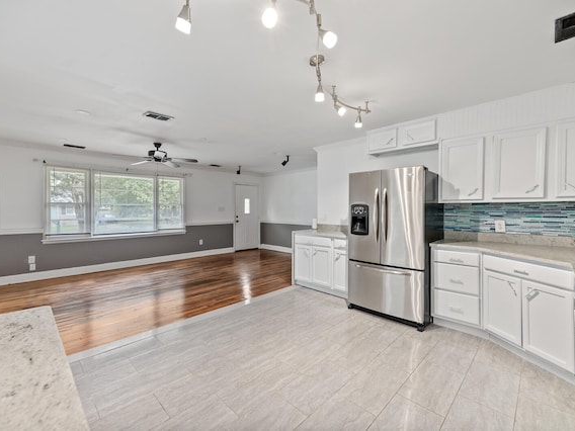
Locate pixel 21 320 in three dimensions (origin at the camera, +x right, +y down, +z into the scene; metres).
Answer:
(-1.00, 0.40, 1.02)

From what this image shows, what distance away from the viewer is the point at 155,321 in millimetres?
3133

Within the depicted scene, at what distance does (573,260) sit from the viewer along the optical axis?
2080 millimetres

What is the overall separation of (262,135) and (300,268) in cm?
219

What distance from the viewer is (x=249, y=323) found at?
3.11m

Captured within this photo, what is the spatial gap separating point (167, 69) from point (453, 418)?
3219 millimetres

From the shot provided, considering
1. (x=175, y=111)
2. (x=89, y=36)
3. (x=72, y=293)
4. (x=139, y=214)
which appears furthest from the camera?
(x=139, y=214)

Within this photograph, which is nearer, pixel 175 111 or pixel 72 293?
pixel 175 111

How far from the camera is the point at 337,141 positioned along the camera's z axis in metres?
4.46

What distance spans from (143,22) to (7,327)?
1737 millimetres

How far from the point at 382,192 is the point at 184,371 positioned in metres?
2.68

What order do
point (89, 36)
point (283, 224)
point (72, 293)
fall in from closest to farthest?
point (89, 36) < point (72, 293) < point (283, 224)

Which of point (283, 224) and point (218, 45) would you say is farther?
point (283, 224)

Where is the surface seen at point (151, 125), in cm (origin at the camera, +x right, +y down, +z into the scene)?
(-183, -120, 367)

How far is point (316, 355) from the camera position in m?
2.46

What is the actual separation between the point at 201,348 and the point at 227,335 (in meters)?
0.32

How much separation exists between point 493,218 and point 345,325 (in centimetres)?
205

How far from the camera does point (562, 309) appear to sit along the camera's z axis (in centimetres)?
208

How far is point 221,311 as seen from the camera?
11.3 ft

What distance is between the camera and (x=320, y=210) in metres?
4.77

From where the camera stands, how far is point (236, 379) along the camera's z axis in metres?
2.11

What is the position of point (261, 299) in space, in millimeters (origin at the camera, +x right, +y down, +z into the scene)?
(-365, 1185, 3848)

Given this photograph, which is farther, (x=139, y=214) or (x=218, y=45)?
(x=139, y=214)
